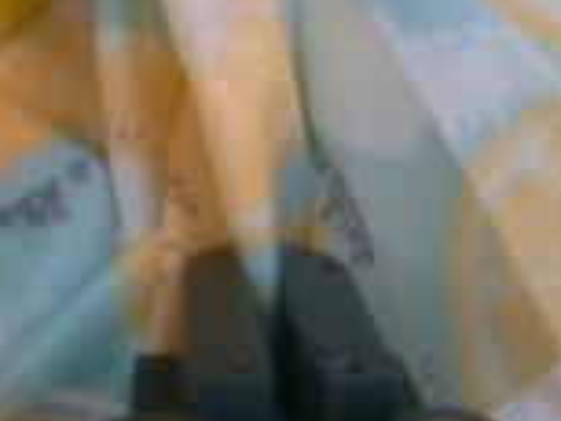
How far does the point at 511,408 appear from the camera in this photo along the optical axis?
9.9cm

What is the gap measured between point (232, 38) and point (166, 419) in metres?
0.052

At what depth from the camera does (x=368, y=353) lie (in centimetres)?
7.9

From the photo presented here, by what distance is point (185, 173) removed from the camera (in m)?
0.111

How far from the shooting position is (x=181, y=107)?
0.367ft

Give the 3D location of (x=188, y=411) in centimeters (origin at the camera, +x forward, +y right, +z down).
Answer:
(7.5, -0.9, 1.9)

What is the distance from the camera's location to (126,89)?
0.112 m

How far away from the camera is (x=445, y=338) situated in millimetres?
105

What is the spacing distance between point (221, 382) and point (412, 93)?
0.058 metres

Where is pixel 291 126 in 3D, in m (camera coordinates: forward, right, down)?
(0.112, 0.001, -0.012)

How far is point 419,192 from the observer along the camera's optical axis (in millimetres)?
112

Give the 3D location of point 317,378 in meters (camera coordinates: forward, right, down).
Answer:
(0.077, 0.003, 0.016)

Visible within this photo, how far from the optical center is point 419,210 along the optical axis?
0.112 meters

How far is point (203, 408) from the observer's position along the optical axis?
0.075 metres
